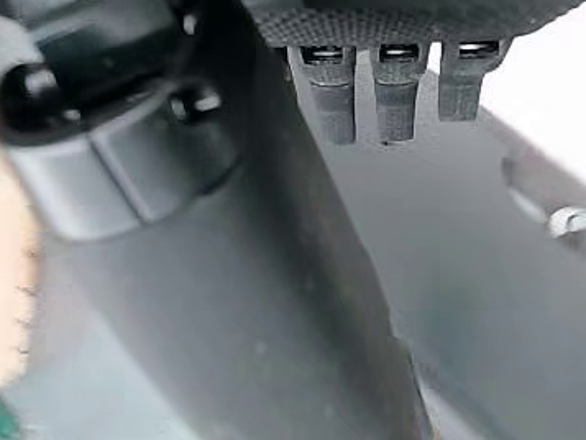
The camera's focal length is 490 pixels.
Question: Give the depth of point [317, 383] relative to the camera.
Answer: 3.1 in

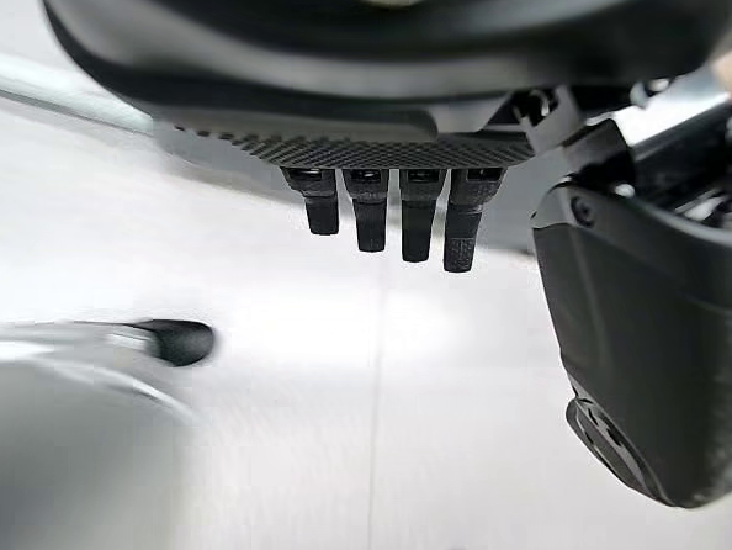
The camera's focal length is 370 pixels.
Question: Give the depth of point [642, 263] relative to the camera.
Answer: 2.4 in

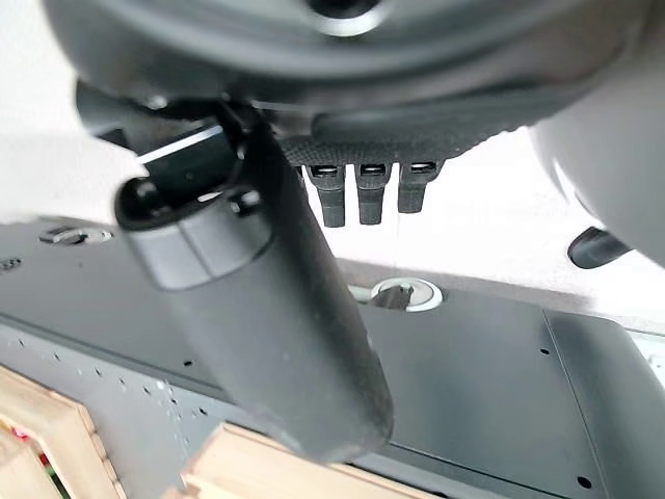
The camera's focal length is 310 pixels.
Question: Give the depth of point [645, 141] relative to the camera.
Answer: 4.8 in

